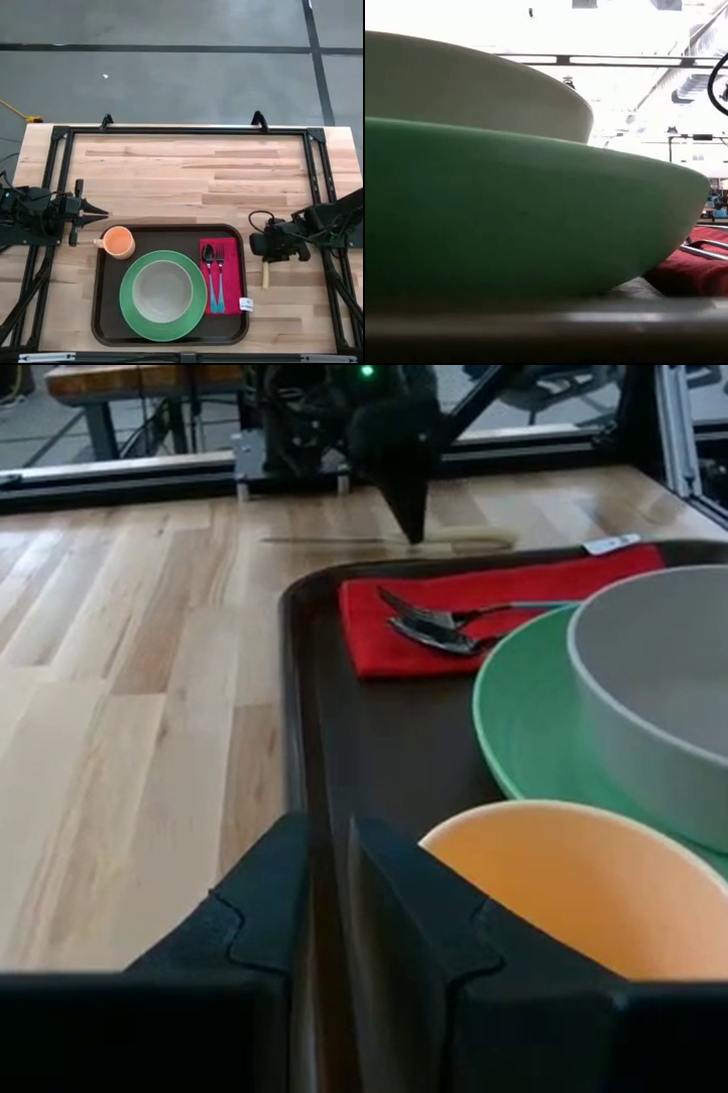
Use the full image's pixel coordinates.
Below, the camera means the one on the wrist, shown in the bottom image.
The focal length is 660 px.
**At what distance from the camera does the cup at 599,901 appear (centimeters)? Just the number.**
20.1

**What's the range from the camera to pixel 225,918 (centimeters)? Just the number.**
6.9

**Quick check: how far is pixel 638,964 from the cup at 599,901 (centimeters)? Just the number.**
2.0

